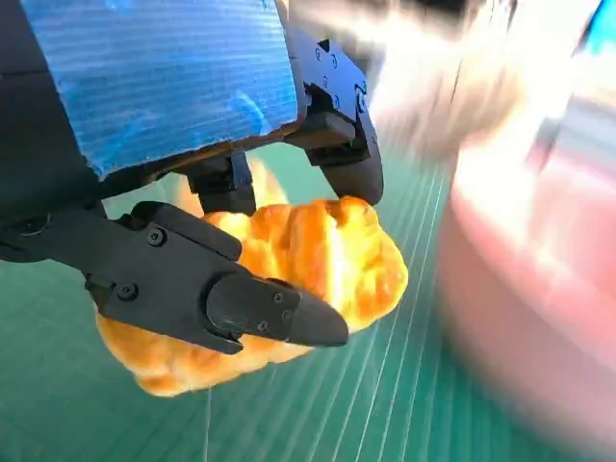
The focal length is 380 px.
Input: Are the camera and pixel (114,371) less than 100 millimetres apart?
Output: nope
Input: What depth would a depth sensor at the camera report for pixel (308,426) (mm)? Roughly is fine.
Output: around 165 millimetres
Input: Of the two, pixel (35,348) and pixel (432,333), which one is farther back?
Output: pixel (432,333)
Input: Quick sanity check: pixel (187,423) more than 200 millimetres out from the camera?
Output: nope
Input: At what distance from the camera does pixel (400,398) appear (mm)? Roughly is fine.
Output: around 186 millimetres
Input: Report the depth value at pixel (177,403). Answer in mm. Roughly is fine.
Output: around 159 millimetres
